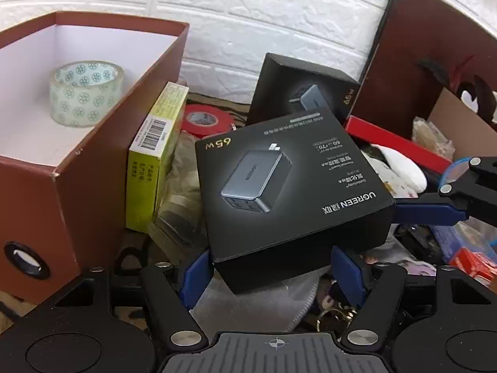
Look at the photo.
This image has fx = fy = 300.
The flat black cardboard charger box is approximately 4 inches in width.
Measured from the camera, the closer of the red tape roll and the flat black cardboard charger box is the flat black cardboard charger box.
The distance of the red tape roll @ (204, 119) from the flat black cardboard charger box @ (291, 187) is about 8 inches.
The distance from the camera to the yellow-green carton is 6 inches.
